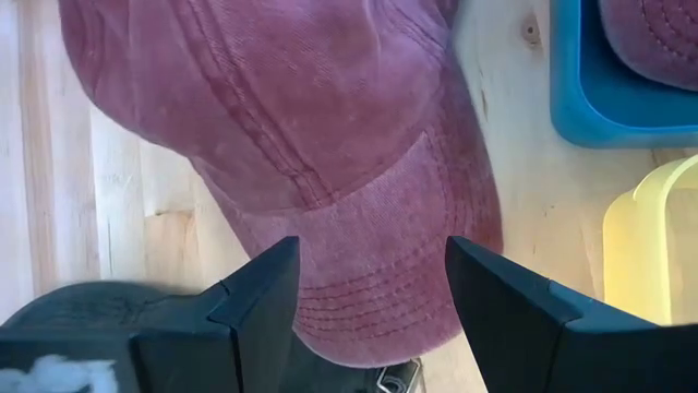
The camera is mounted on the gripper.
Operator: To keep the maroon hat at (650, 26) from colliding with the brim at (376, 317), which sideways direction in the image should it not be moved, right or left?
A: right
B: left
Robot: B
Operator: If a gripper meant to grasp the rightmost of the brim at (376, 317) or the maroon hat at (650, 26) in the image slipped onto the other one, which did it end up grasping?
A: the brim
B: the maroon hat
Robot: A
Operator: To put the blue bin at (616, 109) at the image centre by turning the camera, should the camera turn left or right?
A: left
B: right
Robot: B
